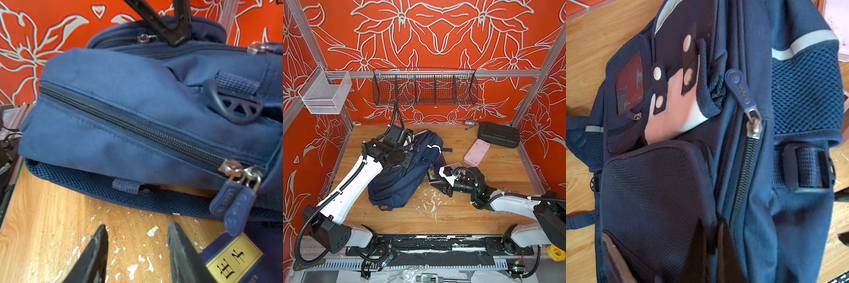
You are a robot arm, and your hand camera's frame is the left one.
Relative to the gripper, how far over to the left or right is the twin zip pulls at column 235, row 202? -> 6.3cm to the right.
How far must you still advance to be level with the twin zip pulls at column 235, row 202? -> 1.3cm.
